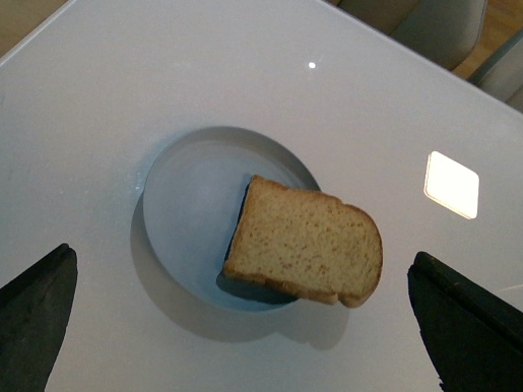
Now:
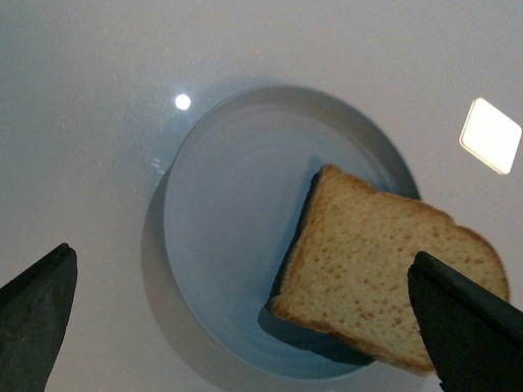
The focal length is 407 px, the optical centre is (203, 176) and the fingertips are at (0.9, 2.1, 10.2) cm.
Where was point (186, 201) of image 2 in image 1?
[158, 207]
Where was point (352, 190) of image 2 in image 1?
[272, 189]
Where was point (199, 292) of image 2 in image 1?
[174, 267]
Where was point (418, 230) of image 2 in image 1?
[318, 209]
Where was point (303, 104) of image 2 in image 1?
[234, 138]
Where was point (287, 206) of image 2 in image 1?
[230, 205]
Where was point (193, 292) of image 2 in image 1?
[170, 266]
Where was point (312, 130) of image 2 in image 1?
[243, 155]
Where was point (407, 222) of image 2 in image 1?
[310, 205]
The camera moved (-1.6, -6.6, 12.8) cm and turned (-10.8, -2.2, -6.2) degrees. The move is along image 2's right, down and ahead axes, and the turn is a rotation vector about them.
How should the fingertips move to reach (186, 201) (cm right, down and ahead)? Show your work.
Same point in image 1: (158, 207)
Lens distortion: small
Without the rotation = (158, 207) rotated by (10.8, 2.2, 6.2) degrees = (175, 126)
Disparity in y = 126 - 201 = -75 px
Pixels from centre = 126 - 176 = -50 px
Depth = (focal length * move down - pixels from centre * move ahead) / disparity = (407 * (-6.6) - (-50) * 12.8) / (-75) = (-2686.2 - (-640)) / (-75) = -2046.2 / (-75) = 27.3 cm
Right of the camera = (x - centre x) * depth / focal length = (186 - 203) * 27.3 / 407 = -1.1 cm
Down from the camera = (y - centre y) * depth / focal length = (201 - 176) * 27.3 / 407 = 1.7 cm
From the fingertips = (right, down, depth) - fingertips = (-1.1, 1.7, 27.3) - (0.9, 2.1, 10.2) = (-2.0, -0.4, 17.1) cm
If I closed now, would that point be between the fingertips? no
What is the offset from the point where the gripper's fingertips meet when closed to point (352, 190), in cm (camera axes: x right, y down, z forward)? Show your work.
Same point in image 1: (272, 189)
Lens distortion: small
Without the rotation = (272, 189) rotated by (10.8, 2.2, 6.2) degrees = (291, 120)
Disparity in y = 120 - 190 = -70 px
Pixels from centre = 120 - 176 = -56 px
Depth = (focal length * move down - pixels from centre * move ahead) / disparity = (407 * (-6.6) - (-56) * 12.8) / (-70) = (-2686.2 - (-716.8)) / (-70) = -1969.4 / (-70) = 28.1 cm
Right of the camera = (x - centre x) * depth / focal length = (352 - 203) * 28.1 / 407 = 10.3 cm
Down from the camera = (y - centre y) * depth / focal length = (190 - 176) * 28.1 / 407 = 1.0 cm
From the fingertips = (right, down, depth) - fingertips = (10.3, 1.0, 28.1) - (0.9, 2.1, 10.2) = (9.4, -1.1, 17.9) cm
If I closed now, would that point be between the fingertips? no
